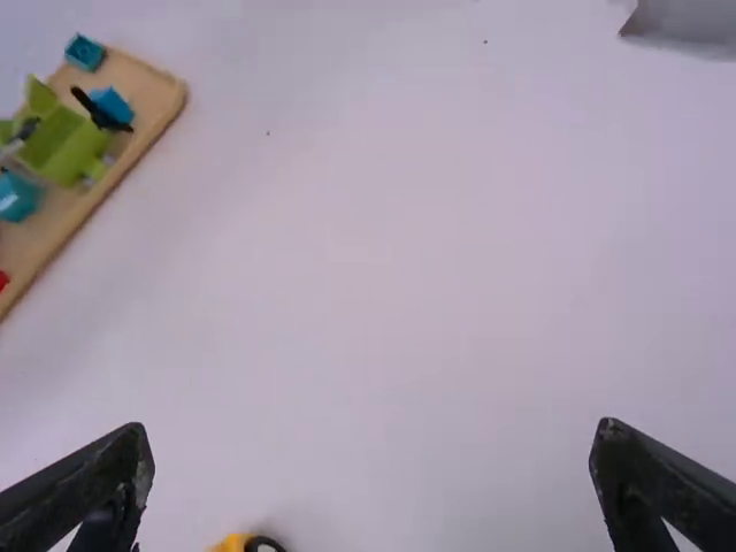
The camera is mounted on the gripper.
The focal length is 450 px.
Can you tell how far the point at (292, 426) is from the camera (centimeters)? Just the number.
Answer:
24.5
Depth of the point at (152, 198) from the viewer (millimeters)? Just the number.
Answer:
382
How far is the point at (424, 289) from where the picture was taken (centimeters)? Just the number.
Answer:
24.9
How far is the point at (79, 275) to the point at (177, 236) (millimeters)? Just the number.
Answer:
104
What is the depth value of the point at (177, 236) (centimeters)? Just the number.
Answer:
34.8
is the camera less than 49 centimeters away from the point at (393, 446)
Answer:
Yep.
